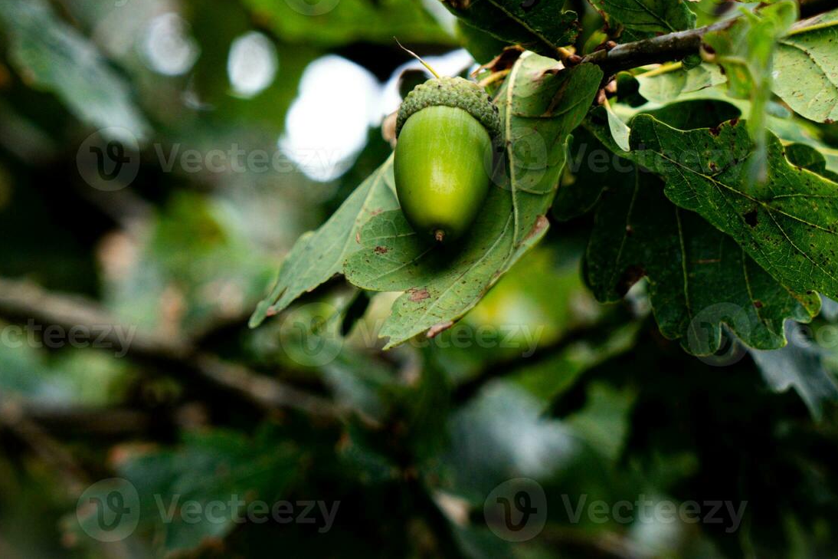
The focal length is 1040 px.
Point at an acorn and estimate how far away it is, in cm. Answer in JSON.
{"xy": [443, 155], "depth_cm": 17.0}
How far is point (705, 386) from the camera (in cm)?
25.6
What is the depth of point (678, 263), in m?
0.19
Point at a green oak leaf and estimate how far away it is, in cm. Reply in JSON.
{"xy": [499, 218], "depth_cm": 17.6}
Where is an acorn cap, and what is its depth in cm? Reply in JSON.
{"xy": [452, 99], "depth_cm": 17.6}
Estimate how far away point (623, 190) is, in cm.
19.7
